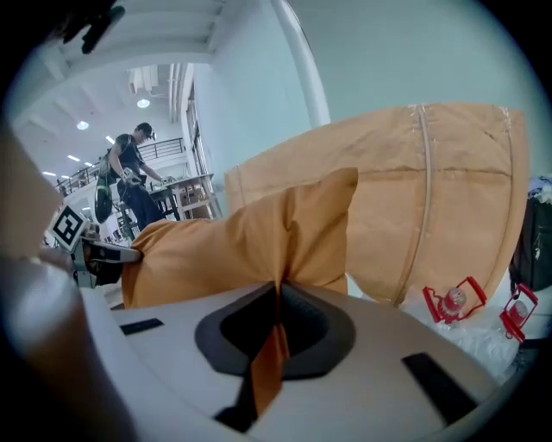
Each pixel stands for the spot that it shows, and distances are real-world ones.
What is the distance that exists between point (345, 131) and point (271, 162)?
470mm

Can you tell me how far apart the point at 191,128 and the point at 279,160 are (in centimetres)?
580.8

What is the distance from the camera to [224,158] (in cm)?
146.6

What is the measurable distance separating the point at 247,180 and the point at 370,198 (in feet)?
2.96

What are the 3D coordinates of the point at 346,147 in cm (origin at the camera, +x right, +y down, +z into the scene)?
(26.5, -26.4, 42.7)

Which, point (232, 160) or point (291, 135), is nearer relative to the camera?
point (291, 135)

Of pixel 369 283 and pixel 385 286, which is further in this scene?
pixel 369 283

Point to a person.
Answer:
(134,173)

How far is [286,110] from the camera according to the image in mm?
608

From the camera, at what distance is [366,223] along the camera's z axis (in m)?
0.46

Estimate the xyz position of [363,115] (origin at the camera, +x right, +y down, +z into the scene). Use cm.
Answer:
(30.6, -35.8, 33.7)

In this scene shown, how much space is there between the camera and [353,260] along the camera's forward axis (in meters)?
0.54

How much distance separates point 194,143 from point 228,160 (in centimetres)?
433.1

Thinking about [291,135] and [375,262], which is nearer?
[375,262]

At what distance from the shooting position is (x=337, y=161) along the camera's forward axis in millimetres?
474

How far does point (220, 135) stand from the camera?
1398 millimetres

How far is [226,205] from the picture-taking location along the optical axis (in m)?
1.55

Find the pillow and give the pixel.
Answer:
(280, 251)

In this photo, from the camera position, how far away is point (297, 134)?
24.21 inches
